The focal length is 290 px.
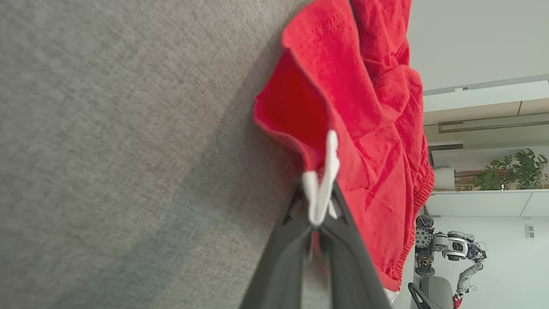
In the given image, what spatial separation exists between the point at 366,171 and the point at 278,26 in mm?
121

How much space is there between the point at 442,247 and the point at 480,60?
225.6 centimetres

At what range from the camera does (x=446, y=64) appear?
76.5 cm

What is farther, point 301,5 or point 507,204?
point 507,204

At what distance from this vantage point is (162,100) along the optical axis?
0.313 feet

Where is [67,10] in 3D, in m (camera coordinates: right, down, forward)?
(-0.050, -0.035, 0.074)

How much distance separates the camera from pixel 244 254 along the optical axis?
13.3cm

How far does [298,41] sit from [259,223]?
8.9cm

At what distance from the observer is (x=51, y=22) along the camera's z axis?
72 mm

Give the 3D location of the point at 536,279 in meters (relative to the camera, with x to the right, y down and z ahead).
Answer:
(2.594, 1.241, 2.503)

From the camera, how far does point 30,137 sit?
2.84 inches

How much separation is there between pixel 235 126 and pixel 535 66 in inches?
36.26

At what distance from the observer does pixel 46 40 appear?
7.2cm

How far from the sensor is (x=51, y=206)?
77 mm

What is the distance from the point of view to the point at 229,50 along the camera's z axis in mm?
114

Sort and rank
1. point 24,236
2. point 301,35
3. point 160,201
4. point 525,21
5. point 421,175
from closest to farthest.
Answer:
point 24,236 < point 160,201 < point 301,35 < point 421,175 < point 525,21

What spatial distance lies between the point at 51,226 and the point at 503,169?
4.601 m

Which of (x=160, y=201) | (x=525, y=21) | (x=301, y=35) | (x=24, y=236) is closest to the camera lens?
(x=24, y=236)

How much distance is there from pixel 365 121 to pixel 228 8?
110 millimetres

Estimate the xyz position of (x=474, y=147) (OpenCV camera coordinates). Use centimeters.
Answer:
(256.8, -8.8, 347.9)

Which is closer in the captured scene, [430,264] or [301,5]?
[301,5]

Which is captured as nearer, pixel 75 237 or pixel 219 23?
pixel 75 237

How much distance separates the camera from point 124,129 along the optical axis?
0.288 ft
